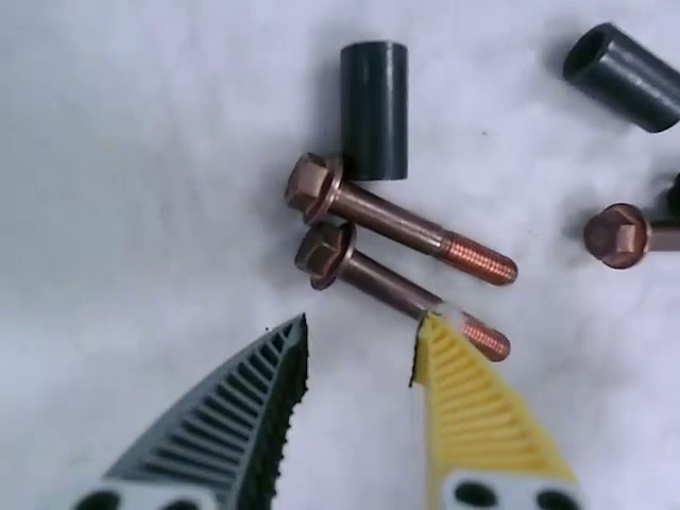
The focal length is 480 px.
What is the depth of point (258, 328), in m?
0.14
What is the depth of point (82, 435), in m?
0.14
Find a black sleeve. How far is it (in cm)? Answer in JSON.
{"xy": [373, 107], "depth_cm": 12.7}
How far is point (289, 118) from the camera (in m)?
0.14
